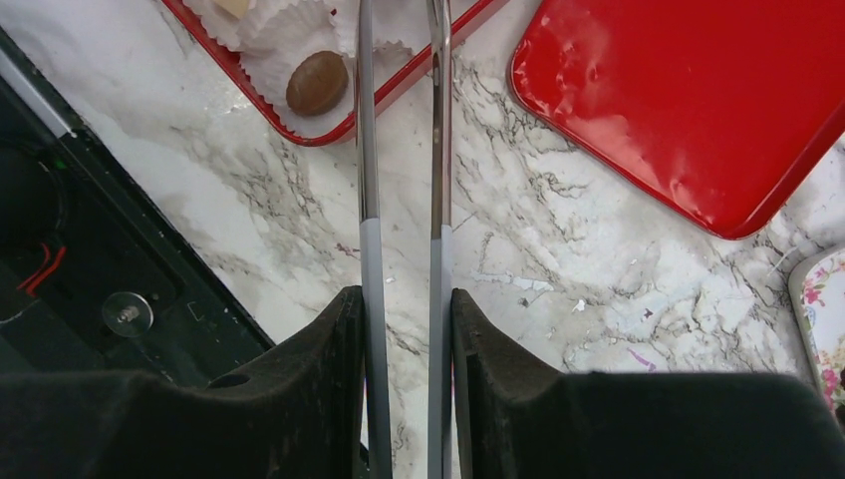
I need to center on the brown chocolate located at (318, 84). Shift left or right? left
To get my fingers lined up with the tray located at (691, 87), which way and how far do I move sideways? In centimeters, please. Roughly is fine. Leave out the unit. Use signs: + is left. -16
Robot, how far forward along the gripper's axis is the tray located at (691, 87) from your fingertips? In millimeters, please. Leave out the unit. 143
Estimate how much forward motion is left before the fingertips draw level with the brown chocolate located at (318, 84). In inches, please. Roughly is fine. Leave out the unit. 5
